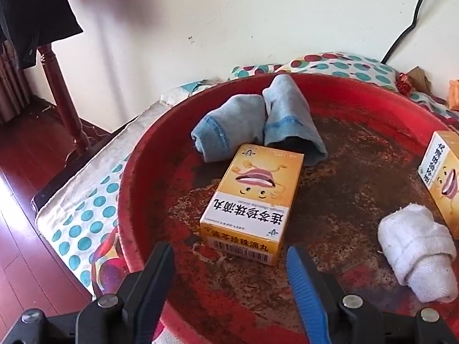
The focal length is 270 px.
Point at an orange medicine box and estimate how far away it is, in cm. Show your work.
Pixel: (245, 218)
Endpoints: (216, 190), (289, 210)
Apparent size = √((289 - 216)² + (210 - 190)²) = 76 px
True size ≈ 5.0 cm
Depth = focal length × true size / apparent size = 270 × 5.0 / 76 = 17.8 cm
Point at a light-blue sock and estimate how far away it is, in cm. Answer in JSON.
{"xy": [237, 122], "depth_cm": 21.7}
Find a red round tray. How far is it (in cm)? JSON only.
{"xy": [230, 308], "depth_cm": 15.2}
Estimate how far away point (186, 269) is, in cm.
17.3
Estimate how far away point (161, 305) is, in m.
0.090
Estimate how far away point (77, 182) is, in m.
0.465
